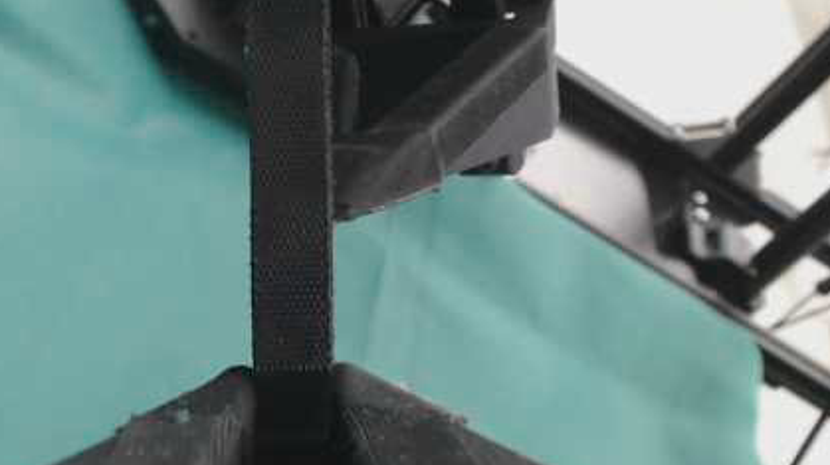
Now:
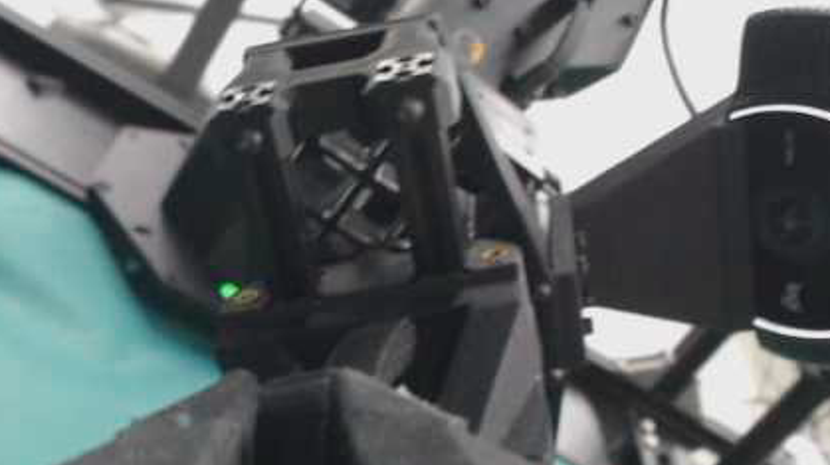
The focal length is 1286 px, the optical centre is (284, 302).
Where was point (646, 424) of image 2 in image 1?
[698, 197]
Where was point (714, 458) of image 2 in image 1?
[767, 234]
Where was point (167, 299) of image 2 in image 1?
[187, 59]
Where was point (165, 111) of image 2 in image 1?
out of view
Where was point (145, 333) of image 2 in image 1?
[162, 95]
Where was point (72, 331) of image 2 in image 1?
[83, 93]
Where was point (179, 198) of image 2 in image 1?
out of view
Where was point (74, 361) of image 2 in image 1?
[83, 126]
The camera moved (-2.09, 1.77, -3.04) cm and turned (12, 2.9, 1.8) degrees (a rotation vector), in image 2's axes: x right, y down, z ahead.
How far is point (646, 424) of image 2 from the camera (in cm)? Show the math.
In image 1: (698, 197)
Lens distortion: small
Corrected for the turn = (698, 197) rotated by (-12, -2.9, -1.8) degrees = (629, 455)
Disparity in y = 455 - 424 = 31 px
Pixels from centre = 455 - 302 = 153 px
Depth = (focal length * move down - pixels from centre * move ahead) / disparity = (1286 * 1.77 - 153 * (-3.04)) / 31 = (2276.22 - (-465.12)) / 31 = 2741.34 / 31 = 88.4 cm
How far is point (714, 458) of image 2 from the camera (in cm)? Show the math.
In image 1: (767, 234)
Lens distortion: small
Corrected for the turn = (767, 234) rotated by (-12, -2.9, -1.8) degrees = (700, 490)
Disparity in y = 490 - 458 = 32 px
Pixels from centre = 490 - 302 = 188 px
Depth = (focal length * move down - pixels from centre * move ahead) / disparity = (1286 * 1.77 - 188 * (-3.04)) / 32 = (2276.22 - (-571.52)) / 32 = 2847.74 / 32 = 89.0 cm
